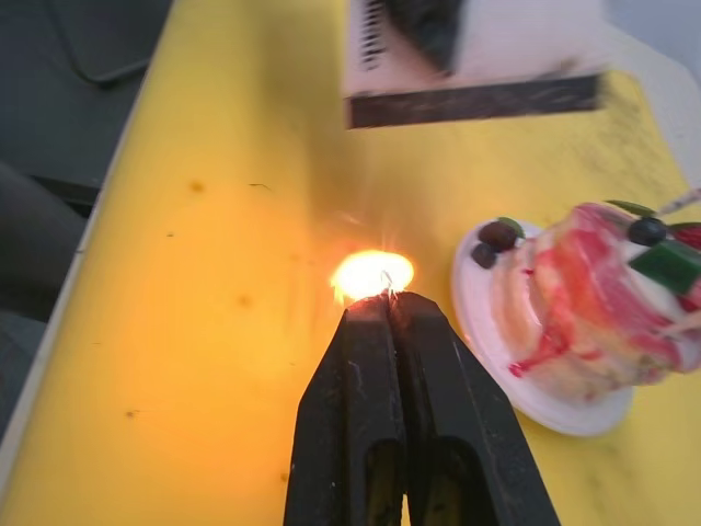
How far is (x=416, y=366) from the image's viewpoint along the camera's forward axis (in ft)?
0.230

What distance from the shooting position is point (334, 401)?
67 millimetres

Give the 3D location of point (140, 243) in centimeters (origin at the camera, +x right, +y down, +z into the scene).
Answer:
(-8.5, -0.8, 17.0)

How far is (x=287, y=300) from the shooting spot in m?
0.184

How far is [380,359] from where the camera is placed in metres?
0.070

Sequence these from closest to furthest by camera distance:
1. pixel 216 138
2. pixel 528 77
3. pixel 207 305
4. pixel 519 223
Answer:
pixel 528 77, pixel 207 305, pixel 216 138, pixel 519 223

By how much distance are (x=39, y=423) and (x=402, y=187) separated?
0.642ft

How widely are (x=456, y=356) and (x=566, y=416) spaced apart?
169 millimetres

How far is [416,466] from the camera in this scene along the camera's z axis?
64 mm

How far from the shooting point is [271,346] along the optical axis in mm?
171

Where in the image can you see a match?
[379, 287]

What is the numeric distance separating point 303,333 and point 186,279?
5.2 cm

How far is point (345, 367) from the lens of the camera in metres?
0.069

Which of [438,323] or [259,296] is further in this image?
[259,296]

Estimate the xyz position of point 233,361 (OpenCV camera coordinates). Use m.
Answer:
(-0.045, 0.037, 0.163)

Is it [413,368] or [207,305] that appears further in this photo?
[207,305]

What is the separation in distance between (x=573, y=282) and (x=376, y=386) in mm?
147

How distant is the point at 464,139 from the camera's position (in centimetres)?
30.3
